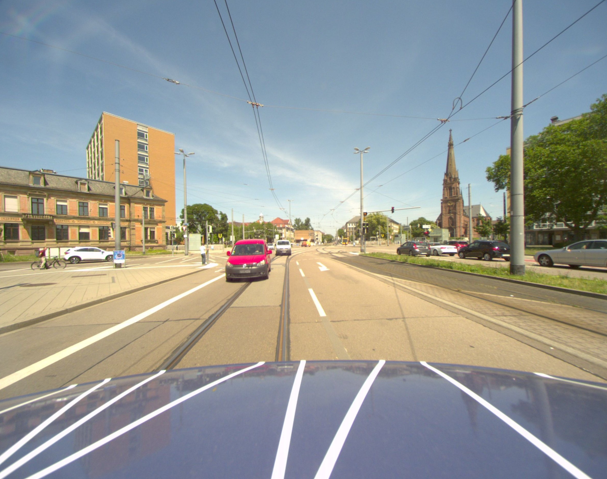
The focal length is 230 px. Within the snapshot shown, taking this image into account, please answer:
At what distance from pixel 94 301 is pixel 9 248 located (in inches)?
1834

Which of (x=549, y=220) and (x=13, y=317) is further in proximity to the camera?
(x=549, y=220)

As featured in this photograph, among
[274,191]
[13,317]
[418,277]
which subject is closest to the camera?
[13,317]

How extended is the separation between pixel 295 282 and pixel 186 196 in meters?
27.9

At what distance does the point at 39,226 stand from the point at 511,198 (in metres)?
57.3

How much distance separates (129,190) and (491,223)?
221 ft

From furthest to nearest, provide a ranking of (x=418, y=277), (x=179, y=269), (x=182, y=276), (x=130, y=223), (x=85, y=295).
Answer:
(x=130, y=223) → (x=179, y=269) → (x=182, y=276) → (x=418, y=277) → (x=85, y=295)

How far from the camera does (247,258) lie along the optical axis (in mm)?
10026

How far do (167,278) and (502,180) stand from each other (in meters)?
49.8

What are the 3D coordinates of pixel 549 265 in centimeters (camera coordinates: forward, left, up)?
(1267, -1335, -141)

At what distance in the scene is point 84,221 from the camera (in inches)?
1608

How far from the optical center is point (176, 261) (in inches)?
964

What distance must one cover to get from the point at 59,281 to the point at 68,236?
134 ft

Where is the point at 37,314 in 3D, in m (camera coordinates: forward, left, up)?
(5.63, 6.44, -1.83)

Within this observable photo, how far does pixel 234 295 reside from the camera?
7.67 meters

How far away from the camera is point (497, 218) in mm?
45031

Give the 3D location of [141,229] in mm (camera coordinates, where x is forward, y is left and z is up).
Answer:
(46413, 32065, 1873)

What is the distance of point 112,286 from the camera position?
30.9 ft

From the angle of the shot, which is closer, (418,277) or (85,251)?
(418,277)

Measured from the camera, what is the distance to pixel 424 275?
10.9 m

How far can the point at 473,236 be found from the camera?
36296mm

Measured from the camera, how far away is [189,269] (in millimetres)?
15882

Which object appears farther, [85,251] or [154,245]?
[154,245]
